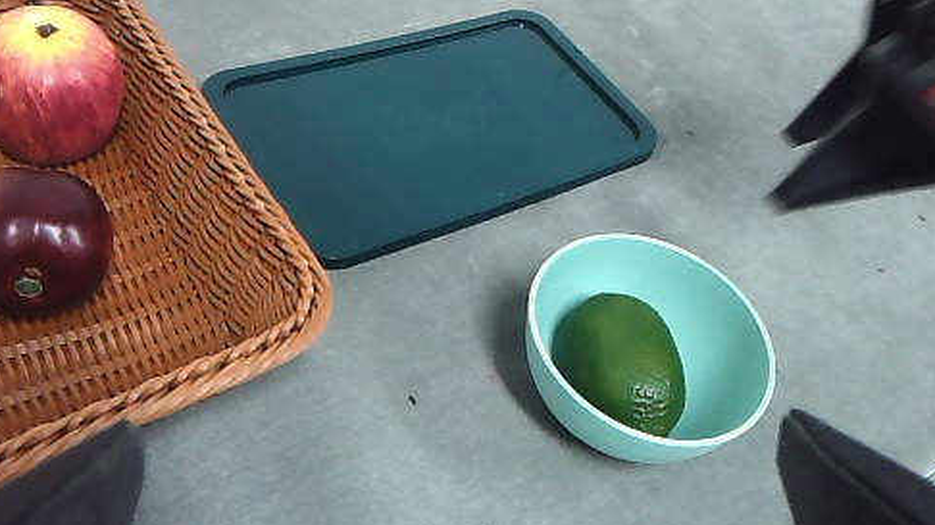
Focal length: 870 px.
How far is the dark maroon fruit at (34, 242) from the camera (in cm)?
38.2
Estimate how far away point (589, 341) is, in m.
0.420
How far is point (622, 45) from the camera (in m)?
0.662
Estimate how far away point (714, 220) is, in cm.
55.4
